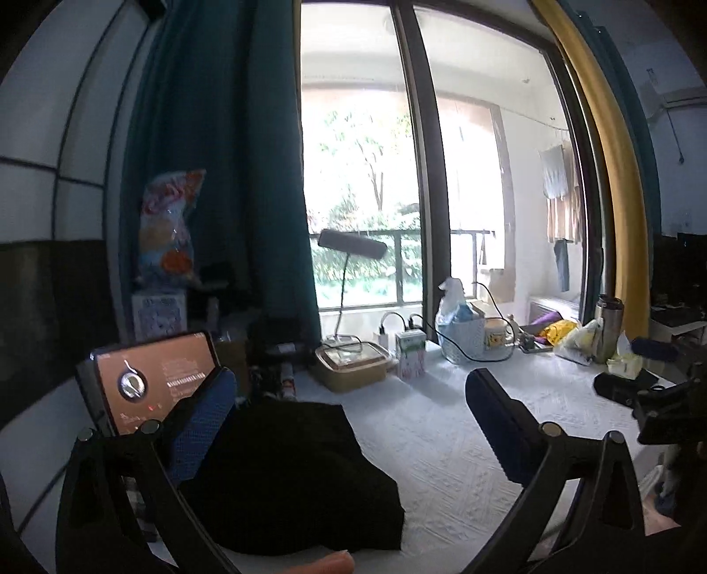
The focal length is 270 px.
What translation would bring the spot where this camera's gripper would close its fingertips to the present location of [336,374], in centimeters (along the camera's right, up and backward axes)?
(-3.1, -13.3, -40.7)

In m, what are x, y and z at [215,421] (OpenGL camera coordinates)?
(-0.052, -0.049, -0.086)

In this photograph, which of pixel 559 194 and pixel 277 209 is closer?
pixel 277 209

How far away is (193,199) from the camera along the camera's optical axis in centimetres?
59.0

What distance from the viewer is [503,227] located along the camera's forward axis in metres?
2.149

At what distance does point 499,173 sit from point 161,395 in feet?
8.836

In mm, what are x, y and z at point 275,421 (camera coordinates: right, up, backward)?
(-98, -167, -317)

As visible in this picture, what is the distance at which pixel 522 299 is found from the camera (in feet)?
7.276

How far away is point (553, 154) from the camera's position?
4.470 ft

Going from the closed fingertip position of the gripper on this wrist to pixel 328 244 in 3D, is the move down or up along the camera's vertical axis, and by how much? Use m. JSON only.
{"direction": "up", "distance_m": 0.136}

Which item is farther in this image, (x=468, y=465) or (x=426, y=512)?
(x=468, y=465)

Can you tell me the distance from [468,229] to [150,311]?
241.4 cm

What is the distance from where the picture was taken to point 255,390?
20.25 inches

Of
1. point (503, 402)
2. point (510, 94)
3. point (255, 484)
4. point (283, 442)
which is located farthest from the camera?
point (510, 94)

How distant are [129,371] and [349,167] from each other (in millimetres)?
1543

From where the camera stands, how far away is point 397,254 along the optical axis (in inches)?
85.34

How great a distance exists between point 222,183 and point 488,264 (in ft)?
7.780

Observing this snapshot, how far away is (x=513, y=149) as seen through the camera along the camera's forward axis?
1.920 metres

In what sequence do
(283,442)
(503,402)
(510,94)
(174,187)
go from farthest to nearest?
(510,94) > (174,187) > (283,442) > (503,402)

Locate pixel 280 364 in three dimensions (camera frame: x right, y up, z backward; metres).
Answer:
(-0.145, -0.147, -0.533)

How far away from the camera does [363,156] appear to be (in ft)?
4.980

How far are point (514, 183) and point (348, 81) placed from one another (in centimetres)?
168.1

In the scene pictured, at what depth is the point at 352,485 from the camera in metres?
0.242

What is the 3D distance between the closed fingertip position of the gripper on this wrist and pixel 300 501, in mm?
208

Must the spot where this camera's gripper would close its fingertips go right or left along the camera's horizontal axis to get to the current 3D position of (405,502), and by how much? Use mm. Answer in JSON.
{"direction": "right", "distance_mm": 68}

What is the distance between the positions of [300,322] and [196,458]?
565mm

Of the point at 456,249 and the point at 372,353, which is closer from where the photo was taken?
the point at 372,353
